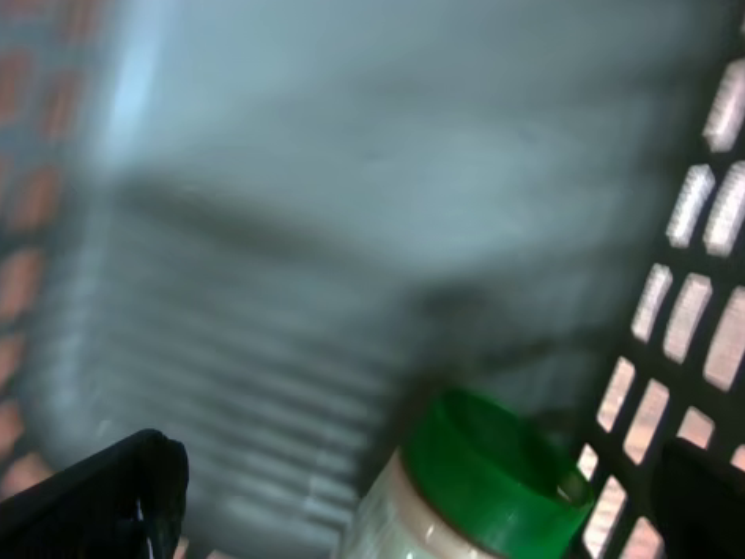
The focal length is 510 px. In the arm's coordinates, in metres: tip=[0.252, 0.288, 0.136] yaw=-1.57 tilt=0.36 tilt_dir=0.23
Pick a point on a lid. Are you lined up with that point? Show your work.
Lid: pixel (496, 479)
Spot straight below the gripper: (440, 328)
Gap right in the image ≈ 0.020 m
Gap up in the image ≈ -0.033 m
Image right, in the arm's axes = (cos(yaw), sin(yaw)) = (cos(-1.57), sin(-1.57)) = (0.001, -1.000)
Image up, in the arm's axes = (-sin(yaw), cos(yaw)) = (1.000, 0.001)
Move = gap right · image right + gap up · image up = 0.020 · (0.001, -1.000) + (-0.033) · (1.000, 0.001) = (-0.033, -0.020) m
Target = tip + move = (0.252, 0.288) + (-0.033, -0.020) = (0.219, 0.268) m
Length of the move = √((-0.033)² + (-0.020)²) = 0.039 m
Lined up (within 0.02 m)? 0.039 ≥ 0.02, so no
